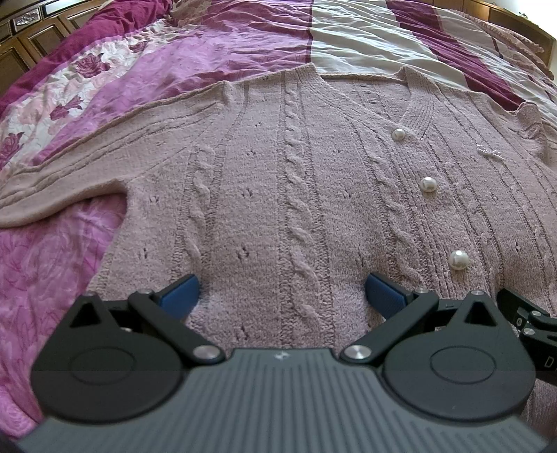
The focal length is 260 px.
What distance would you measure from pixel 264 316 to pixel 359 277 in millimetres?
57

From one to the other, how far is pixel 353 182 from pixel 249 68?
304 millimetres

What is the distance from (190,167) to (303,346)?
16.8 centimetres

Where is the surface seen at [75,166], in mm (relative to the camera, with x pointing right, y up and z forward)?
(-244, 56, 228)

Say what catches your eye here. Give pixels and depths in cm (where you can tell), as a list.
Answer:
- bedspread (209, 46): 48.5 cm
- dusty-pink cable-knit cardigan (279, 182)

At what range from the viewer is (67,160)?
9.54 inches

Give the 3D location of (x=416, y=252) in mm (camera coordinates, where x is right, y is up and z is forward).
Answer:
(85, -24, 146)

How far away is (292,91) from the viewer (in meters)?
0.296

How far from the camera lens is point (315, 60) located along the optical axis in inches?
14.83

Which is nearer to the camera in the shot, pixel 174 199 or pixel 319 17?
pixel 174 199

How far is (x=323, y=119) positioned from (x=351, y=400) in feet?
0.810

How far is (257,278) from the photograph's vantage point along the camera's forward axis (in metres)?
0.145

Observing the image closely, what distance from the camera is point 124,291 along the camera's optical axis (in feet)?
0.438

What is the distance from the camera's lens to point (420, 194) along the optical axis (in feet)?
0.578

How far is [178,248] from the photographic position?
0.161m

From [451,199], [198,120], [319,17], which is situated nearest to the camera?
[451,199]

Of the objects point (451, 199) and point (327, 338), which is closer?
point (327, 338)

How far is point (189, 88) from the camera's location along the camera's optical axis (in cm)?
33.0
